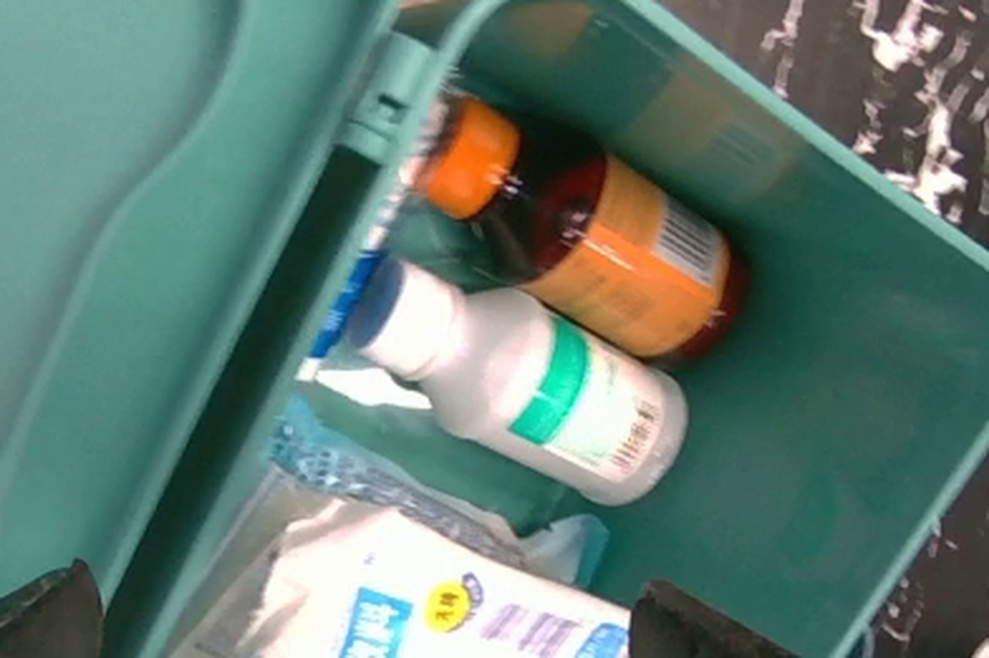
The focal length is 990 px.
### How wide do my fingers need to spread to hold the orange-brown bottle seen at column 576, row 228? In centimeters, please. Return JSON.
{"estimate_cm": 4.0}

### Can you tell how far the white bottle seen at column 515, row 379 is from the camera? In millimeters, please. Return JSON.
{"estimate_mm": 262}

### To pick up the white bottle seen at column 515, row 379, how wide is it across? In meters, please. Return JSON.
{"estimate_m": 0.040}

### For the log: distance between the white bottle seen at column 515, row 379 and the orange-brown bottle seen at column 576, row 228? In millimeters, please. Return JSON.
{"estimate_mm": 42}

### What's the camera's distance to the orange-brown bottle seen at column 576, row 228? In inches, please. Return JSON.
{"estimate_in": 9.8}

